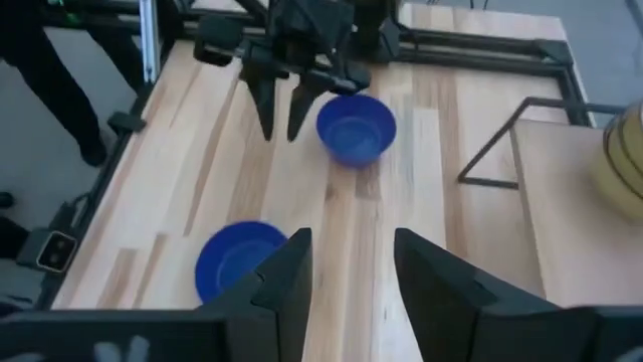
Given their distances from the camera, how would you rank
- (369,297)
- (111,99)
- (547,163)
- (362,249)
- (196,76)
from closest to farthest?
(547,163) < (369,297) < (362,249) < (196,76) < (111,99)

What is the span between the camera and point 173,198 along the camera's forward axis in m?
0.467

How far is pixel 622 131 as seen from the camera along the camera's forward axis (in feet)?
0.904

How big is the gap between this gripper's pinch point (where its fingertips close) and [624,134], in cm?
30.1

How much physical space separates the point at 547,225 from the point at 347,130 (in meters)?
0.310

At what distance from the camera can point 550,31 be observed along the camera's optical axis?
2.151 ft

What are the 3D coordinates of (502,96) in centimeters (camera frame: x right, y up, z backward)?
(32.0, 15.5, -57.8)

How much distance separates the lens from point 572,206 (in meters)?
0.318

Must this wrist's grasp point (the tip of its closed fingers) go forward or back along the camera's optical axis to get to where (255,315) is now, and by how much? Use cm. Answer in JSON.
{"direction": "back", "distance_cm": 6.0}

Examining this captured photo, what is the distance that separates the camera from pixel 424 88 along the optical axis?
1.905 ft

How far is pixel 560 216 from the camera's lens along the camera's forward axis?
12.30 inches

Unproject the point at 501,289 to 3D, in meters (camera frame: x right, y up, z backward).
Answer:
(0.036, -0.021, -0.065)

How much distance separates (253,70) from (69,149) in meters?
1.546

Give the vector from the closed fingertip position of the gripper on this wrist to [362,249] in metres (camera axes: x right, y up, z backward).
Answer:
(0.042, -0.072, -0.333)

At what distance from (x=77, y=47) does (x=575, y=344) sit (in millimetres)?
2224

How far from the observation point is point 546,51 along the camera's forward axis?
1.979 ft

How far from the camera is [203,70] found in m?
0.583

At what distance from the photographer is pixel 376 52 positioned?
58.8 cm

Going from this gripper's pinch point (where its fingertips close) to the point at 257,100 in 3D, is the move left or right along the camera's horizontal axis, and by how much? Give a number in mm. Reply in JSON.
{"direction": "left", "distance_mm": 77}

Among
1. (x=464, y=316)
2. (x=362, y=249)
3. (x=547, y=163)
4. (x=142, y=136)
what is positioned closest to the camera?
(x=464, y=316)

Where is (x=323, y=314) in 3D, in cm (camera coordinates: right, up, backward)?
(0.0, -16.2, -40.2)

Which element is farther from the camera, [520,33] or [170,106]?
[520,33]

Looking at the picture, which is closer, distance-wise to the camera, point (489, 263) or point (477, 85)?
point (489, 263)

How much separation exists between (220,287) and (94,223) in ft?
0.664

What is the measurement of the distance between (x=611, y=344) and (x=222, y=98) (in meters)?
0.582

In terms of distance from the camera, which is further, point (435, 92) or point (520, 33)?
point (520, 33)

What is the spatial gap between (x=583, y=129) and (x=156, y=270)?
1.766 feet
